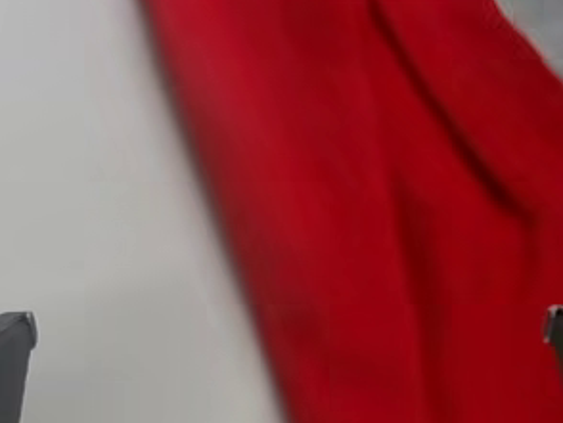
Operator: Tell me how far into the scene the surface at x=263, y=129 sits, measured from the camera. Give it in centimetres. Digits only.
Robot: 21.1
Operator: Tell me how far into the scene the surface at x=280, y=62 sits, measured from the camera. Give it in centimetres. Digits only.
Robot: 22.9
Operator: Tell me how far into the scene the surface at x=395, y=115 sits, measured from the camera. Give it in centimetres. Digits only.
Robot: 23.7
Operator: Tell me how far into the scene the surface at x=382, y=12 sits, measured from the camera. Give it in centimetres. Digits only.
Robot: 26.2
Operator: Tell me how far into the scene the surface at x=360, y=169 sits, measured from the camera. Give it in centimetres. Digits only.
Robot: 21.3
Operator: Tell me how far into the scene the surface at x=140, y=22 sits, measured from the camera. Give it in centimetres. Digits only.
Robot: 22.2
